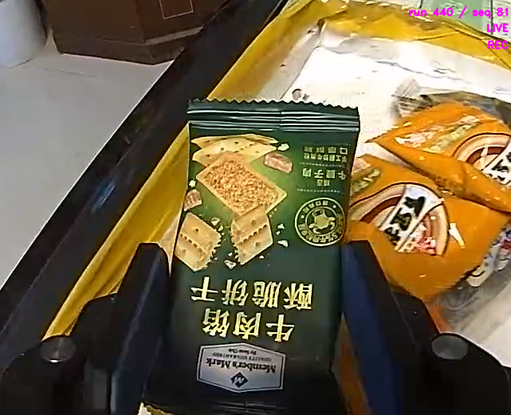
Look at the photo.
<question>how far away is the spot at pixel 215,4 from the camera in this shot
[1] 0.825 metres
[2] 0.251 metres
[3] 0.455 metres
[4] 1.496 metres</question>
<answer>4</answer>
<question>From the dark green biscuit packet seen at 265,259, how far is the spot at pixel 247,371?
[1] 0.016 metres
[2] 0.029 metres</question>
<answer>2</answer>
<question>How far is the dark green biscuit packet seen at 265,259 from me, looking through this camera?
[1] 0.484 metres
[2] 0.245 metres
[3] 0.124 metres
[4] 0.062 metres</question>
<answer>3</answer>
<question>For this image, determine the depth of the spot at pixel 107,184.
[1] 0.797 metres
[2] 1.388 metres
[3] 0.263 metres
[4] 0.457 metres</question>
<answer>3</answer>
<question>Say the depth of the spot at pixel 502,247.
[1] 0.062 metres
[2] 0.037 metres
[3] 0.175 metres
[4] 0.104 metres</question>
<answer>3</answer>
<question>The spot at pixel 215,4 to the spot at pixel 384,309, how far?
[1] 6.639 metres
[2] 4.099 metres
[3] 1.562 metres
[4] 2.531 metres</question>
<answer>3</answer>
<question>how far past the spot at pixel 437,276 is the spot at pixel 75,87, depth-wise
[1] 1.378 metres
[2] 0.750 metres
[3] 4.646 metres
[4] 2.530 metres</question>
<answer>1</answer>
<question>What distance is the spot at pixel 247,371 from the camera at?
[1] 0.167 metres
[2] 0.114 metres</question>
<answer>2</answer>
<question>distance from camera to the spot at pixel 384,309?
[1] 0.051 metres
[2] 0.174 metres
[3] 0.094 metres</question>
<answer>3</answer>
